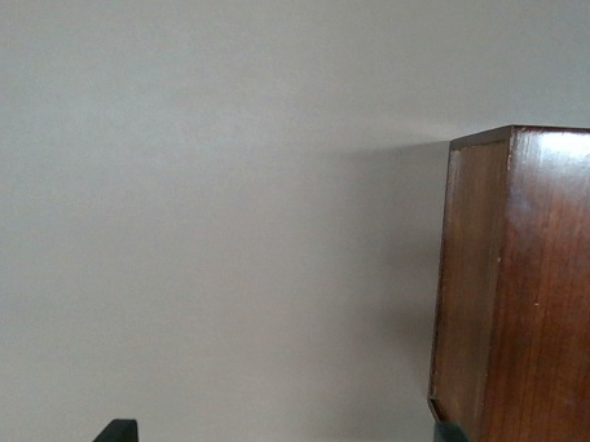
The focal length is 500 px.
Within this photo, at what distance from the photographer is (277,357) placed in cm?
66.0

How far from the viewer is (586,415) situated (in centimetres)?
42.9

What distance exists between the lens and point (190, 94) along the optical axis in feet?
2.088

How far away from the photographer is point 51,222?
2.172 ft

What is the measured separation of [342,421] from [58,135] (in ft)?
1.723

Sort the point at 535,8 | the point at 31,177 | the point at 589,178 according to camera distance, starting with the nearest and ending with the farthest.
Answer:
the point at 589,178, the point at 535,8, the point at 31,177

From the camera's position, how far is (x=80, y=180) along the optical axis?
2.148 feet

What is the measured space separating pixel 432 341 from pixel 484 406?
0.209 m

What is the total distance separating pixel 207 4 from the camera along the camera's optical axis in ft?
2.052

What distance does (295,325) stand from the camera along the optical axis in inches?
25.77

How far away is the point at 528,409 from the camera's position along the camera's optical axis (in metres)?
0.432

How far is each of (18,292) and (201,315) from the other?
0.245 m

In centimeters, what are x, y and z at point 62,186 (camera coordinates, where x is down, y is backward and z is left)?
(-4.3, -65.7, 29.6)

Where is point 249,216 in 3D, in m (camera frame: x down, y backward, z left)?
(-0.005, -0.645, 0.058)

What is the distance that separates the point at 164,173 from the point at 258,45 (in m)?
0.195

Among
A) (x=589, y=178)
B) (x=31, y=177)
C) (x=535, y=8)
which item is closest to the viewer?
(x=589, y=178)

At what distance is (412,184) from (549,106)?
191mm

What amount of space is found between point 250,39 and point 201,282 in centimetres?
30.9

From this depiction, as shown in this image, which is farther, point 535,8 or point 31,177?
point 31,177

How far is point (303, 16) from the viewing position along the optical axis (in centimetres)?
62.0

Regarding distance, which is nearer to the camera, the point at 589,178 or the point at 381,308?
the point at 589,178

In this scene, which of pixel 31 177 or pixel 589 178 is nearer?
pixel 589 178

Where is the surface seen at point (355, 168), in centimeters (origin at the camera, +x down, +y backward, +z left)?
(-6.5, -63.2, -7.6)
